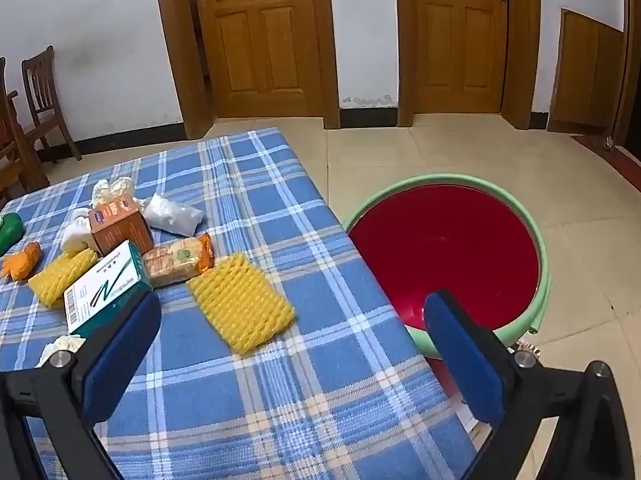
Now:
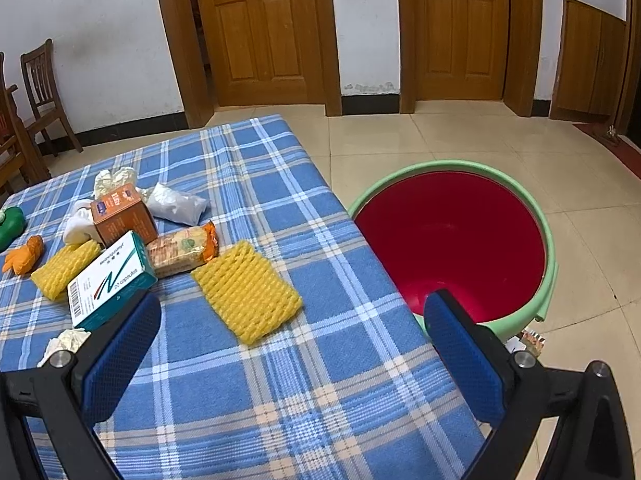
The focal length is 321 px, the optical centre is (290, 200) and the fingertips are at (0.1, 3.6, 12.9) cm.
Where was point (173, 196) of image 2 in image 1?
[170, 207]
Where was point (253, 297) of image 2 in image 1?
[247, 308]
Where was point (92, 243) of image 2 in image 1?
[89, 251]
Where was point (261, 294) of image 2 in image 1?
[255, 305]
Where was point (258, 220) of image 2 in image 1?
[253, 233]
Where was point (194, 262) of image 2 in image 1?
[189, 273]
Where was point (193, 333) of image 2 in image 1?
[187, 342]
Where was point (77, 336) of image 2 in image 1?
[73, 342]
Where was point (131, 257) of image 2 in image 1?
[127, 266]
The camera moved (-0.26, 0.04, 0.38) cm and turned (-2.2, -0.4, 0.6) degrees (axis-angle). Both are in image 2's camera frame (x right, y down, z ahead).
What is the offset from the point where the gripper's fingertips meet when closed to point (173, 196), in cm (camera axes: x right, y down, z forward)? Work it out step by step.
Match in image 1: (170, 207)
Lens distortion: small
With the camera's turn undone = (170, 207) rotated by (2.2, 0.4, -0.6) degrees = (173, 196)
Disparity in x = 173 - 173 = 0 px, too small to triangulate
Depth ≈ 31.6 cm
Right of the camera ≈ -12.1 cm
Down from the camera ≈ -0.4 cm
From the fingertips = (right, down, depth) - fingertips = (-12.1, -0.4, 31.6) - (0.1, 3.6, 12.9) = (-12.2, -4.0, 18.7) cm
Would closing now pinch that exact spot? no
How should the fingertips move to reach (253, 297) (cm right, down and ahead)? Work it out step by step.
Match in image 1: (247, 308)
Lens distortion: small
With the camera's turn undone = (247, 308) rotated by (2.2, 0.4, -0.6) degrees = (251, 295)
Disparity in x = 251 - 253 = -2 px, too small to triangulate
Depth ≈ 21.8 cm
Right of the camera ≈ -2.6 cm
Down from the camera ≈ 6.9 cm
From the fingertips = (right, down, depth) - fingertips = (-2.6, 6.9, 21.8) - (0.1, 3.6, 12.9) = (-2.7, 3.3, 8.9) cm
Would closing now pinch that exact spot? no
